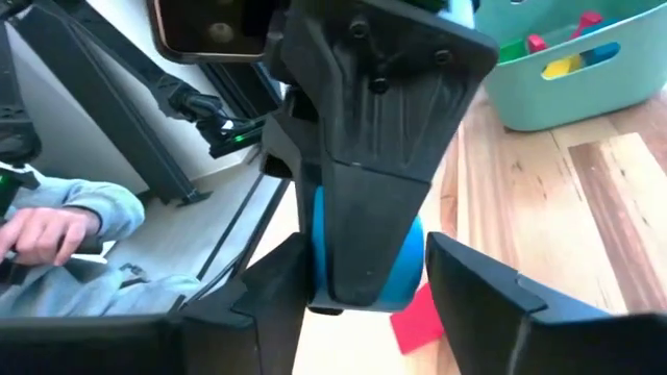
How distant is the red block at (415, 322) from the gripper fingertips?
Distance is 13.9 cm.
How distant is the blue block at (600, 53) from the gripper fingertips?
Distance is 27.2 cm.
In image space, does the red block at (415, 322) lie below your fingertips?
Yes.
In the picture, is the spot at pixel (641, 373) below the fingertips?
Yes.
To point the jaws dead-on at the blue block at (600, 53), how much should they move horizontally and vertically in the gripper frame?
The gripper should go 19.0 cm to the right and 6.2 cm up.
